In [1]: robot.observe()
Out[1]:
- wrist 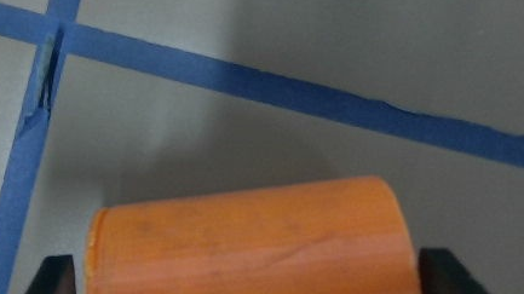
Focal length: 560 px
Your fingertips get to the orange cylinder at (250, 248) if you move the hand 0.1 centimetres right, 1.4 centimetres up and 2.0 centimetres back.
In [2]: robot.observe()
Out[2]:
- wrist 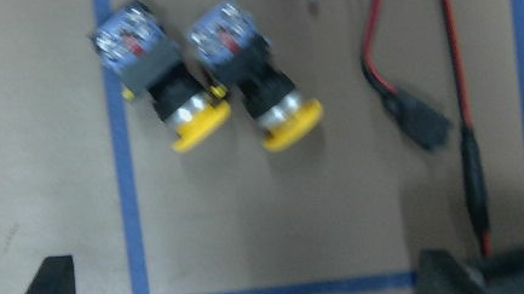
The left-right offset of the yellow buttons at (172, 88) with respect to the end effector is 2.7 centimetres left.
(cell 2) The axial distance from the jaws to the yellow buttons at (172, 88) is 13.6 centimetres.
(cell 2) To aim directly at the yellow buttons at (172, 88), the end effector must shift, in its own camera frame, up.
